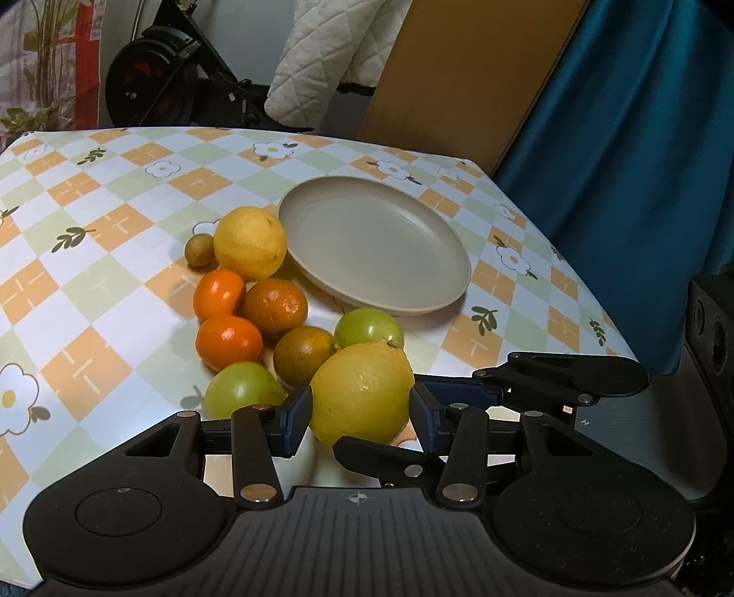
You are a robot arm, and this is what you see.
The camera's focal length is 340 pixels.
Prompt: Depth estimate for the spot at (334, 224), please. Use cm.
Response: It's roughly 33.9 cm from the lens.

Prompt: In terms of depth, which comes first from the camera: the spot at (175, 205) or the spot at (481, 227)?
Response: Pretty sure it's the spot at (175, 205).

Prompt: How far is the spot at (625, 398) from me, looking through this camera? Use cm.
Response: Estimated at 12.3 cm.

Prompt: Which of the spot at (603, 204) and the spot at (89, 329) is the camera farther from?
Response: The spot at (603, 204) is farther.

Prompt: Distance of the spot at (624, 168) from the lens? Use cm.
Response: 44.6 cm from the camera.

